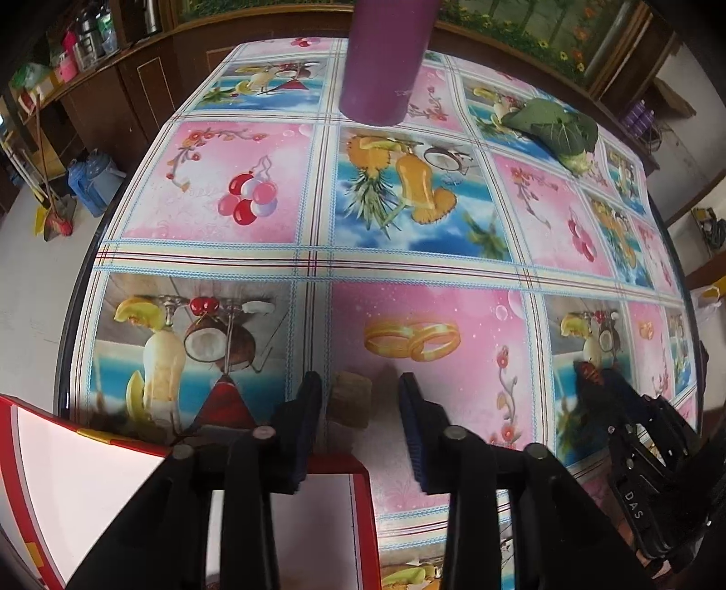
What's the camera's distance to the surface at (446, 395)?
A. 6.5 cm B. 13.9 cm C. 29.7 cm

B.

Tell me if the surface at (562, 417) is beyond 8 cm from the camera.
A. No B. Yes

B.

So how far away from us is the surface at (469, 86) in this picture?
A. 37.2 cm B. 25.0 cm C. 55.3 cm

B.

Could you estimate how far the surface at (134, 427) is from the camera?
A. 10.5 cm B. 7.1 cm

A.

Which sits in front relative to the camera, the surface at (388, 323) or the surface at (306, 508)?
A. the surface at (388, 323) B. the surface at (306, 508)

B.

